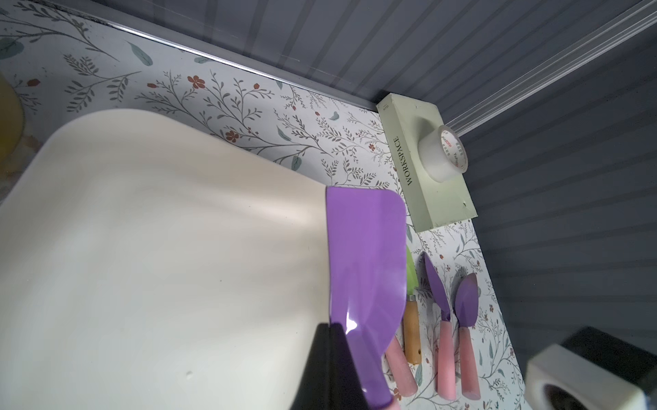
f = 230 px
**Question:** please estimate depth for pixel 543,255
Tell me briefly.
**Answer:** 53.2cm.

**Question:** please estimate depth for pixel 474,65
Tell me briefly.
**Answer:** 47.7cm.

**Question:** please estimate depth for pixel 221,105
Tell me briefly.
**Answer:** 30.1cm.

